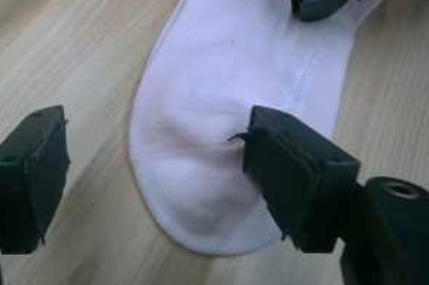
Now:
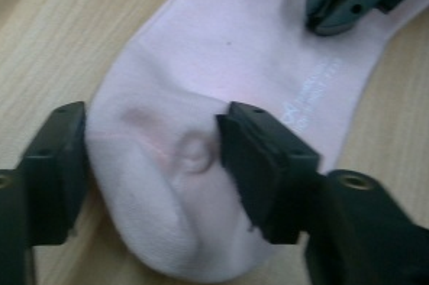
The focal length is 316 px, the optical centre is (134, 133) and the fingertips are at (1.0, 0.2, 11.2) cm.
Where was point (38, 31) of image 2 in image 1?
[66, 22]
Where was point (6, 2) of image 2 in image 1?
out of view
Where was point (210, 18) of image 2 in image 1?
[214, 24]
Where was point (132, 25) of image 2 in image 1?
[146, 25]
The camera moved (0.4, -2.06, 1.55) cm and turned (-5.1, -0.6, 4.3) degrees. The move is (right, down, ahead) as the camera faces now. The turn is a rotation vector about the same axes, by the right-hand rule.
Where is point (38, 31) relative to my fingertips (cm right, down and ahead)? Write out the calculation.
Match in image 1: (66, 22)
Lens distortion: small
Without the rotation = (66, 22) rotated by (5.1, 0.6, -4.3) degrees = (58, -5)
Shift in y = -5 - 31 = -36 px
Pixels from centre = -5 - 133 = -138 px
Depth = (focal length * move down - pixels from centre * move ahead) / shift = (316 * (-2.06) - (-138) * 1.55) / (-36) = (-650.96 - (-213.9)) / (-36) = -437.06 / (-36) = 12.1 cm
Right of the camera = (x - centre x) * depth / focal length = (38 - 134) * 12.1 / 316 = -3.7 cm
Down from the camera = (y - centre y) * depth / focal length = (31 - 133) * 12.1 / 316 = -3.9 cm
Offset = (right, down, depth) - fingertips = (-3.7, -3.9, 12.1) - (1.0, 0.2, 11.2) = (-4.7, -4.1, 0.9) cm
Between the fingers? no
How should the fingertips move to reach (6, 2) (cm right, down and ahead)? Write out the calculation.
Match in image 1: out of view, so can't triangulate
Depth by eye ~ 13.3 cm
Right of the camera = (x - centre x) * depth / focal length = (6 - 134) * 13.3 / 316 = -5.4 cm
Down from the camera = (y - centre y) * depth / focal length = (2 - 133) * 13.3 / 316 = -5.5 cm
Offset = (right, down, depth) - fingertips = (-5.4, -5.5, 13.3) - (1.0, 0.2, 11.2) = (-6.4, -5.7, 2.1) cm
Between the fingers? no
